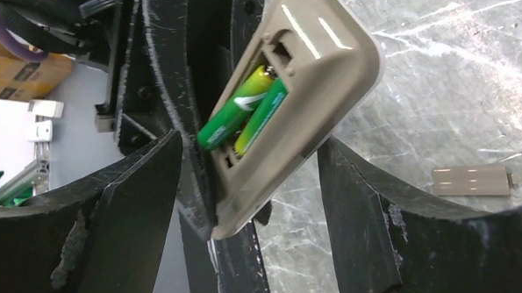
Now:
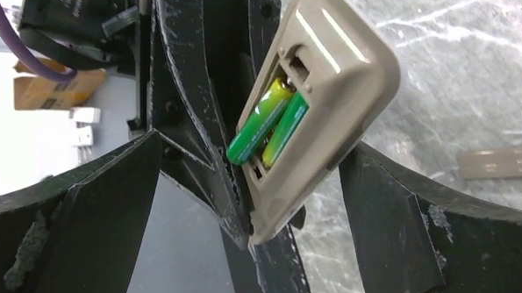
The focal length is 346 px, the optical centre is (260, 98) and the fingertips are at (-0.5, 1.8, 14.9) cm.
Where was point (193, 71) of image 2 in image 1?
[172, 56]
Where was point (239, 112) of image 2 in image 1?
[215, 102]
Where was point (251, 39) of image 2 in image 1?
[232, 33]
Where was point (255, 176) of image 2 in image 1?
[226, 165]
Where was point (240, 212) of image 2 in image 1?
[207, 202]
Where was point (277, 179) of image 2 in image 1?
[248, 168]
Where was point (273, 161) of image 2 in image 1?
[245, 150]
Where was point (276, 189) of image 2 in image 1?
[246, 179]
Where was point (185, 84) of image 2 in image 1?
[163, 68]
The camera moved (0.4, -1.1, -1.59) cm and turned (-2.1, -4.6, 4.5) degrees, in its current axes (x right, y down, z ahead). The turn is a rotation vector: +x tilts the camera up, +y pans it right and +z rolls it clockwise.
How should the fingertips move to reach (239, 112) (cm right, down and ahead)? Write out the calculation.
Same point in image 1: (215, 102)
Lens distortion: small
Corrected for the turn = (215, 102) rotated by (2.1, 4.6, -4.5) degrees = (243, 92)
Shift in y = 92 - 112 = -20 px
Pixels from centre = 92 - 98 = -6 px
Depth = (focal length × move down - pixels from centre × move ahead) / shift = (346 × (-1.1) - (-6) × (-1.59)) / (-20) = (-380.6 - 9.54) / (-20) = -390.14 / (-20) = 19.5 cm
Right of the camera = (x - centre x) × depth / focal length = (239 - 260) × 19.5 / 346 = -1.2 cm
Down from the camera = (y - centre y) × depth / focal length = (112 - 98) × 19.5 / 346 = 0.8 cm
Offset = (right, down, depth) - fingertips = (-1.2, 0.8, 19.5) - (-0.5, 1.8, 14.9) = (-0.7, -1.0, 4.6) cm
Between the fingers? no
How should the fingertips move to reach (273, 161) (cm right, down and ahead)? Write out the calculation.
Same point in image 1: (245, 150)
Lens distortion: small
Corrected for the turn = (245, 150) rotated by (2.1, 4.6, -4.5) degrees = (276, 137)
Shift in y = 137 - 161 = -24 px
Pixels from centre = 137 - 98 = 39 px
Depth = (focal length × move down - pixels from centre × move ahead) / shift = (346 × (-1.1) - 39 × (-1.59)) / (-24) = (-380.6 - (-62.01)) / (-24) = -318.59 / (-24) = 13.3 cm
Right of the camera = (x - centre x) × depth / focal length = (273 - 260) × 13.3 / 346 = 0.5 cm
Down from the camera = (y - centre y) × depth / focal length = (161 - 98) × 13.3 / 346 = 2.4 cm
Offset = (right, down, depth) - fingertips = (0.5, 2.4, 13.3) - (-0.5, 1.8, 14.9) = (1.0, 0.6, -1.6) cm
Between the fingers? yes
